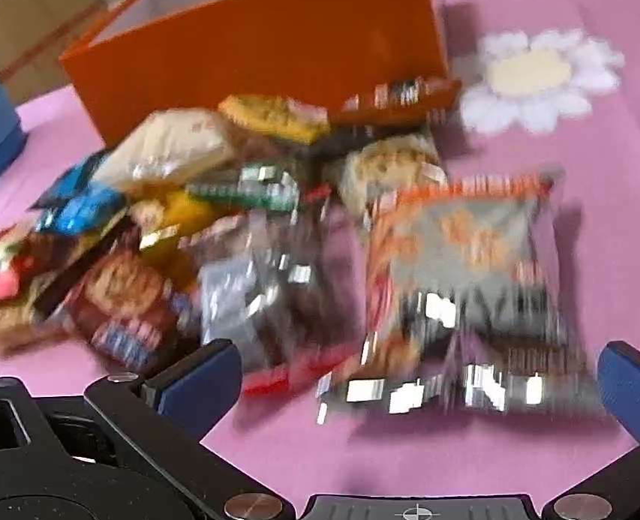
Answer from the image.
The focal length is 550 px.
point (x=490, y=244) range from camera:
196 millimetres
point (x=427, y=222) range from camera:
213 millimetres
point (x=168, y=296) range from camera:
257 millimetres
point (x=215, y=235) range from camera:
279 millimetres
